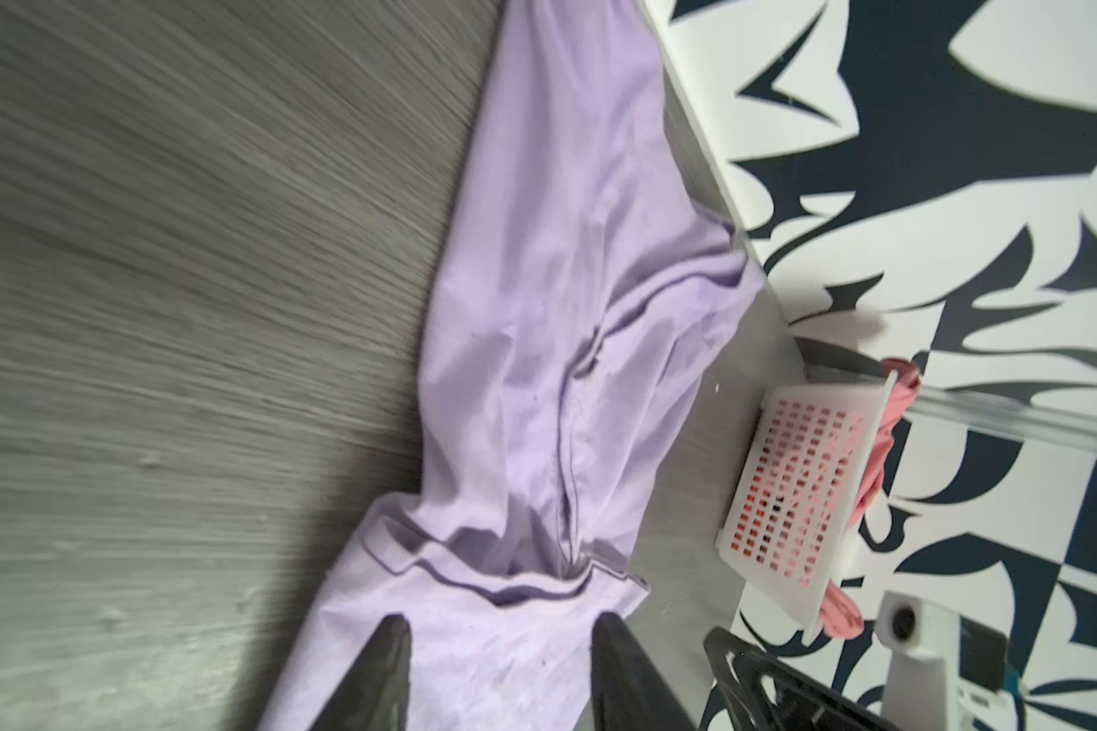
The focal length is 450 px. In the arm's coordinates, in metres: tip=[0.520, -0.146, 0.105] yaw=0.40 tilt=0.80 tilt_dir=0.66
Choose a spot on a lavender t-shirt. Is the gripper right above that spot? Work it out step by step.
Lavender t-shirt: at (540, 390)
Going straight down, the gripper lands at: (313, 494)
Gap right in the picture ≈ 0.102 m
Gap up in the picture ≈ 0.017 m
Picture right, in the arm's axes = (cos(yaw), sin(yaw)) = (cos(0.40), sin(0.40)) = (0.921, 0.389)
Picture up, in the arm's axes = (-sin(yaw), cos(yaw)) = (-0.389, 0.921)
Move = gap right · picture right + gap up · picture up = 0.102 · (0.921, 0.389) + 0.017 · (-0.389, 0.921) = (0.087, 0.055) m
Goal = tip + move = (0.520, -0.146) + (0.087, 0.055) = (0.607, -0.091) m
Length of the move = √(0.087² + 0.055²) = 0.103 m
Lined up (within 0.02 m)? 0.103 ≥ 0.02, so no
